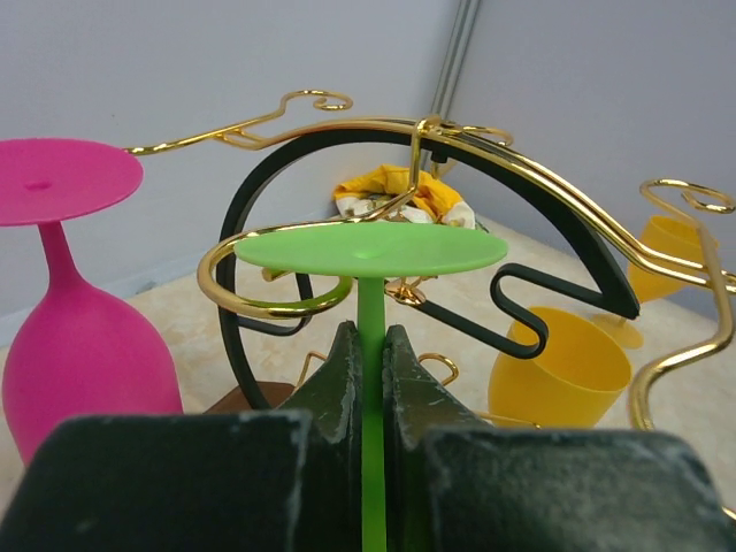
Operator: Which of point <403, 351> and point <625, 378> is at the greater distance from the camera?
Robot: The farther one is point <625, 378>.
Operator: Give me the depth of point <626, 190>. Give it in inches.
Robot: Somewhere near 30.9 inches.
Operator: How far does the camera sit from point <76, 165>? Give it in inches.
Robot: 7.1 inches from the camera.
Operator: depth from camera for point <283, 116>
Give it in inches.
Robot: 23.6 inches, roughly.
